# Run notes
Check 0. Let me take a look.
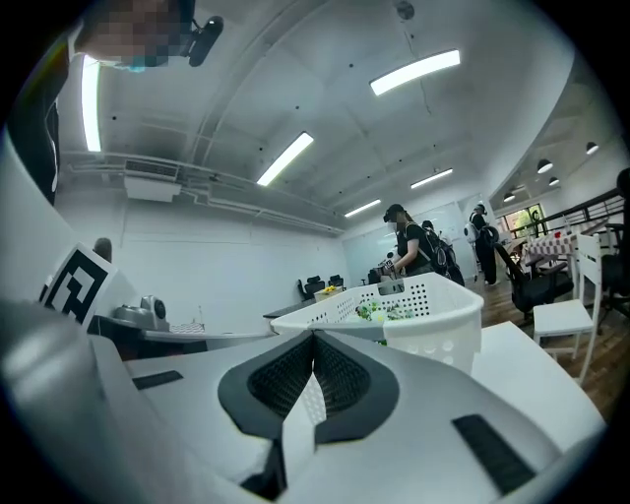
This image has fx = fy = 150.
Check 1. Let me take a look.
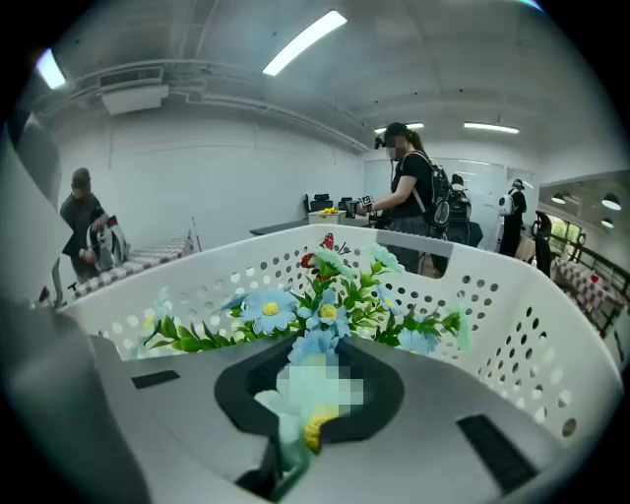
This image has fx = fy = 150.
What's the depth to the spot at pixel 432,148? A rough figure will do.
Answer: ~303 centimeters
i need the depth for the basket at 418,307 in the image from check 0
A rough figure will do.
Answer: ~34 centimeters
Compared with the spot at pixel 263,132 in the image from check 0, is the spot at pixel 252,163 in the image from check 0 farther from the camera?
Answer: Yes
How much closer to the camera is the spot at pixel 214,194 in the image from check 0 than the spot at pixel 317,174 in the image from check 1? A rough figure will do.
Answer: 84 centimeters
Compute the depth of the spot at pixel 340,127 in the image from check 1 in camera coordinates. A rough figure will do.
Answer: ~332 centimeters
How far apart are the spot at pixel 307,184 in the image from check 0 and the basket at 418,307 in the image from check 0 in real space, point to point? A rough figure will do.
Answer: ~434 centimeters
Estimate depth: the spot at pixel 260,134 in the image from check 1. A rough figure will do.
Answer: ~237 centimeters
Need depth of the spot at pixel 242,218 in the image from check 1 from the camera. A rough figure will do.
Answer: ~267 centimeters
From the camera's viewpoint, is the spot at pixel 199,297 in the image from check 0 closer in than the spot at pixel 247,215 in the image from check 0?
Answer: Yes
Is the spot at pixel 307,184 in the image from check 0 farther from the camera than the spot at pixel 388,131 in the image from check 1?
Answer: Yes
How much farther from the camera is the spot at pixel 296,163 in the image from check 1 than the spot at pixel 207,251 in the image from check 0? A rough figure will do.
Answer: 59 centimeters
